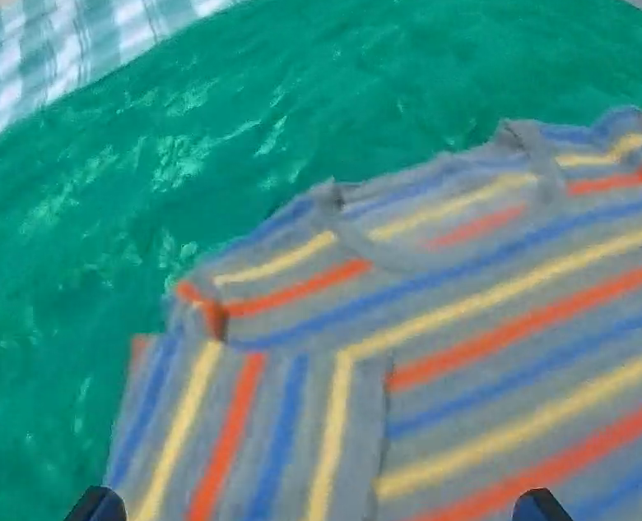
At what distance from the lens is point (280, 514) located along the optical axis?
0.214m

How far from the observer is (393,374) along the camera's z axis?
0.856 ft

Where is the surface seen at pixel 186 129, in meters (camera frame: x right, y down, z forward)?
(-0.144, -0.147, 0.532)

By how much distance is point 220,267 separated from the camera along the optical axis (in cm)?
34.9

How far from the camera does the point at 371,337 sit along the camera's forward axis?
0.280m

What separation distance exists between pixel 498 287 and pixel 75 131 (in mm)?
634

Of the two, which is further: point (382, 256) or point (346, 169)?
point (346, 169)

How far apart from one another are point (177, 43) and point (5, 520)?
79.9 centimetres

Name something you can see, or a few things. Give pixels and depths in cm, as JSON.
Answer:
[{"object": "striped shirt", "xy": [611, 399], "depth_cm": 21.7}, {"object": "green bedspread", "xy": [11, 317], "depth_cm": 38.7}]

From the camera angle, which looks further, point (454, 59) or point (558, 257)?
point (454, 59)

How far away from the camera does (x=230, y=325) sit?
31.1cm

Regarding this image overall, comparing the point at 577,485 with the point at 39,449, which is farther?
the point at 39,449

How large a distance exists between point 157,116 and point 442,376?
491 mm

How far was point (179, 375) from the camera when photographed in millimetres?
279

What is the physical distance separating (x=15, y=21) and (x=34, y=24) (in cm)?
10.4

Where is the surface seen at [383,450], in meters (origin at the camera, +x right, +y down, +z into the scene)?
(0.031, 0.091, 0.231)

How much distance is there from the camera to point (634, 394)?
0.705 feet

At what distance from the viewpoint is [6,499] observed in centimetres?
25.8
